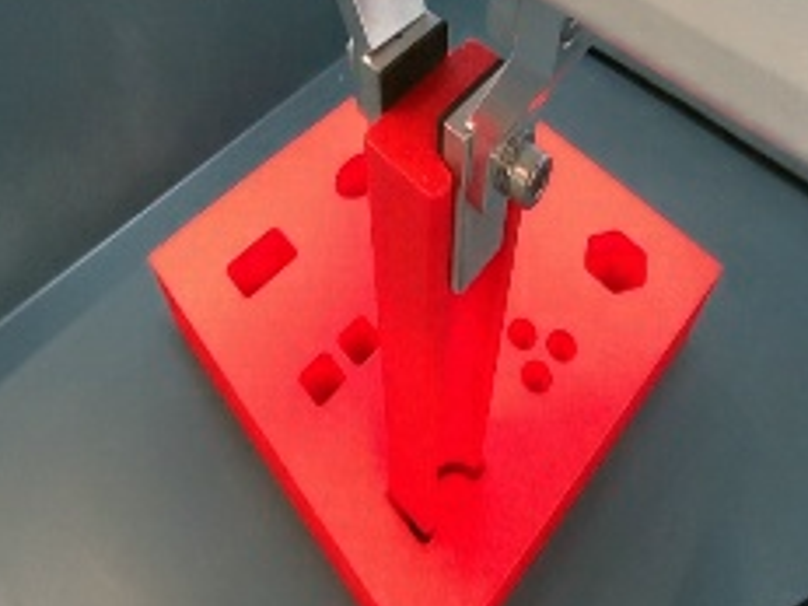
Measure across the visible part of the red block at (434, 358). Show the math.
Real size ~ 22.8 cm
Edges: (241, 184), (579, 489)
Size in the image = sqrt((579 - 241)**2 + (489 - 184)**2) = 455 px
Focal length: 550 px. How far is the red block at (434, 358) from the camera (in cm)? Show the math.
Depth = focal length * real size / size in the image = 550 * 22.8 / 455 = 27.6 cm
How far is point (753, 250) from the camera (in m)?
0.366
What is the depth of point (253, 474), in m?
0.299
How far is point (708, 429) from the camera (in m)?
0.308
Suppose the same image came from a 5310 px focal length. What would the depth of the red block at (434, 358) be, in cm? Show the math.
Depth = focal length * real size / size in the image = 5310 * 22.8 / 455 = 266.1 cm
